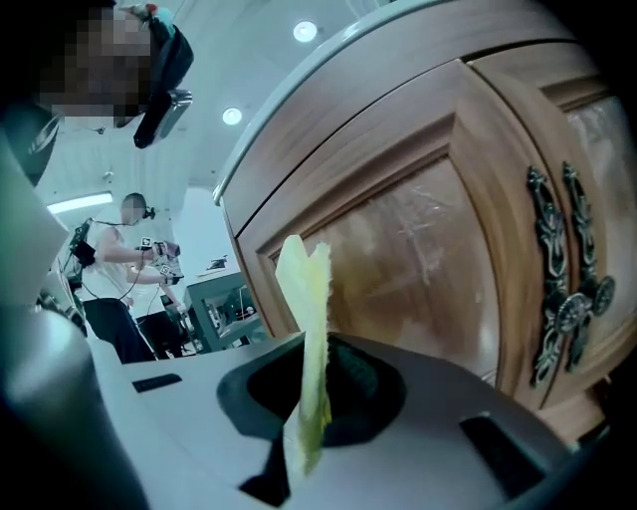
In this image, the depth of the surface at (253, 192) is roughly 5.7 inches.
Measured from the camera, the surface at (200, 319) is 24.0 inches away.
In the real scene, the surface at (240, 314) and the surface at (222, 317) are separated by 51.3 inches, point to point.
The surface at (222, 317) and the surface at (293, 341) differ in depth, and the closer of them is the surface at (293, 341).
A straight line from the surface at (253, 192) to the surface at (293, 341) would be 5.6 inches long.
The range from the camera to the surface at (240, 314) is 84.0 inches.
